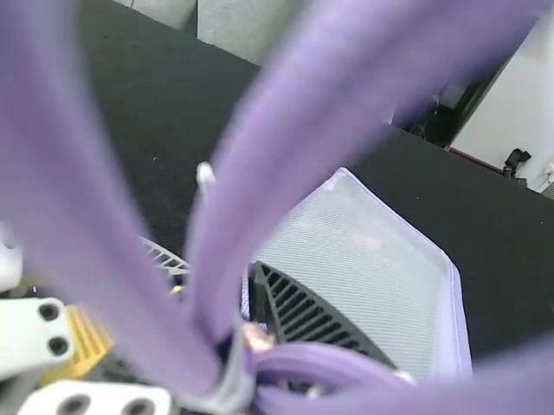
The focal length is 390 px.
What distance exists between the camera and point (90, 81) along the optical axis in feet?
1.27

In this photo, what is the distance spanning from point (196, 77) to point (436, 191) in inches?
10.89

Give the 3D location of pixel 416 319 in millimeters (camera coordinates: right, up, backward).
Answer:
(97, -78, -264)

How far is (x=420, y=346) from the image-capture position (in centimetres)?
25.1

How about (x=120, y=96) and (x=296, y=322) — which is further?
(x=120, y=96)

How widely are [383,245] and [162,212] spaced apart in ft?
0.57

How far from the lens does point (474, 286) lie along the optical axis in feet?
1.00

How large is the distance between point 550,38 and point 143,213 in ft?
5.06

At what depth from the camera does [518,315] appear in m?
0.29

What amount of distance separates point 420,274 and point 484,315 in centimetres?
5.3

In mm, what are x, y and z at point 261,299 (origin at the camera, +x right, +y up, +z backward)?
(-3, -27, -108)

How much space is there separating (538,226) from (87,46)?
1.624 ft

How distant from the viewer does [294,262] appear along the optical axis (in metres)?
0.27

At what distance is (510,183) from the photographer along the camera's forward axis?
0.41 metres

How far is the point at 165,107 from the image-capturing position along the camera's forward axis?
0.38m

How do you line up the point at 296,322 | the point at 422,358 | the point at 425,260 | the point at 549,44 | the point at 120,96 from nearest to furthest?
the point at 296,322, the point at 422,358, the point at 425,260, the point at 120,96, the point at 549,44

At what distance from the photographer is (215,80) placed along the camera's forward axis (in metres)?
0.43

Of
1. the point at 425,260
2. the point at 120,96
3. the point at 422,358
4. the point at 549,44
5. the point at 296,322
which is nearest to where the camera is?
the point at 296,322

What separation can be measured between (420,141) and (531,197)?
4.79 inches

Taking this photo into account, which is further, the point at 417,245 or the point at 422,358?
the point at 417,245

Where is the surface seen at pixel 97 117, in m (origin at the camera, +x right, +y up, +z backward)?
(-0.157, 0.077, -0.354)

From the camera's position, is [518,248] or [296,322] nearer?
[296,322]

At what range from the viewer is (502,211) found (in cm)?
37.5
